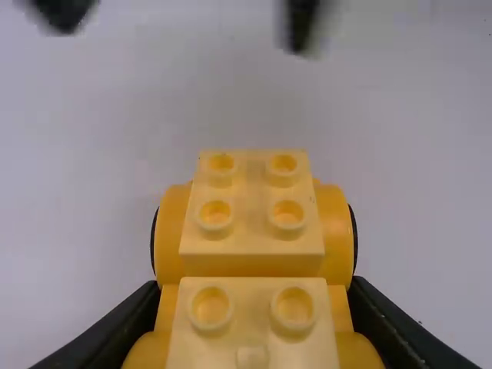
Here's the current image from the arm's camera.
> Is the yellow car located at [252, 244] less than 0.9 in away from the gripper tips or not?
Nope.
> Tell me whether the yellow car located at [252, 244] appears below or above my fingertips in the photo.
Above.
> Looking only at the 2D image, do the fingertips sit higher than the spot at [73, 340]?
Yep.
